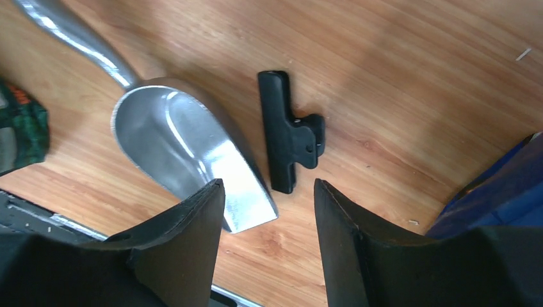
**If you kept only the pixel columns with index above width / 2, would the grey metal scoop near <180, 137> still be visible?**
no

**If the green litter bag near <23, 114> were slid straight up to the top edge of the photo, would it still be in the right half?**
no

